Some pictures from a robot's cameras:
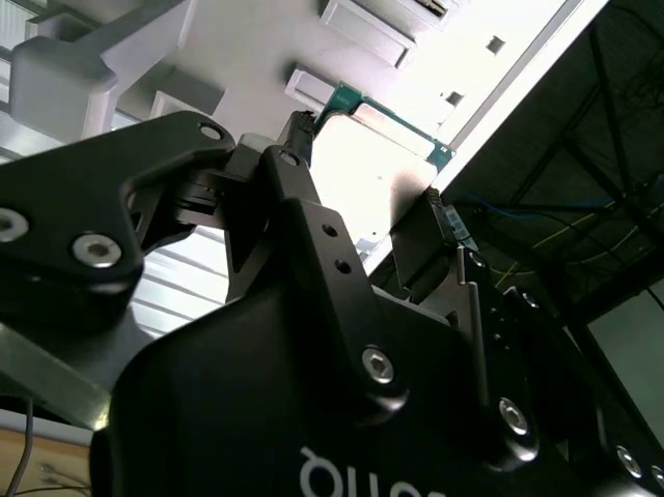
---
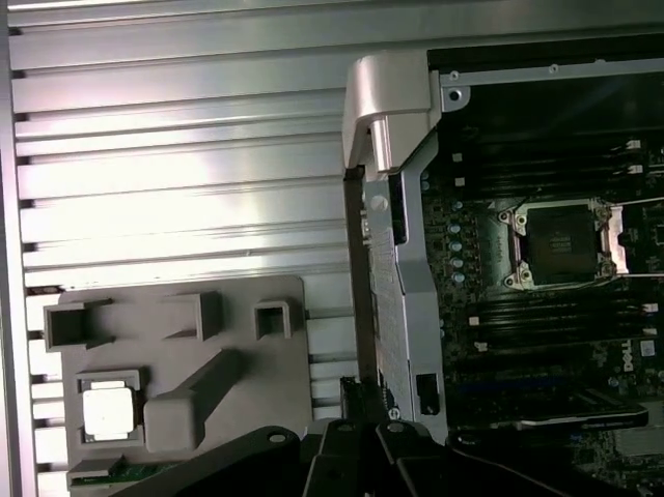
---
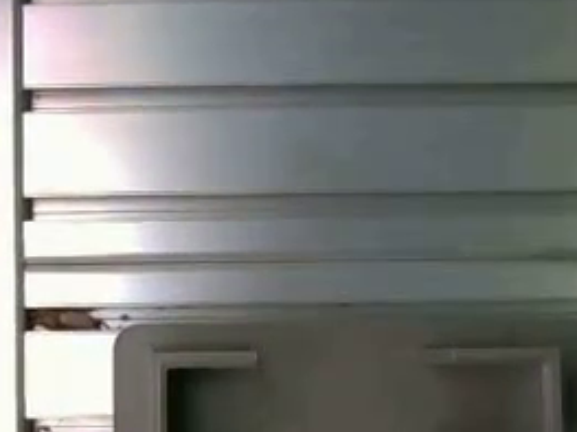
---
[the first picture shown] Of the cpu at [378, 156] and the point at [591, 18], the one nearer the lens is the cpu at [378, 156].
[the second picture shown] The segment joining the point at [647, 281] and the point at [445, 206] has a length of 7.4 inches.
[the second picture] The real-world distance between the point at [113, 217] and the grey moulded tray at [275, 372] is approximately 7.9 inches.
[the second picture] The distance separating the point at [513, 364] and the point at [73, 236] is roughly 15.9 inches.
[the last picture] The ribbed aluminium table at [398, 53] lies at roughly 13.0 inches from the camera.
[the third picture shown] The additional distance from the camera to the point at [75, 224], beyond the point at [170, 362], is 1.9 inches.
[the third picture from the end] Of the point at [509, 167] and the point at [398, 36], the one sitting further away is the point at [509, 167].
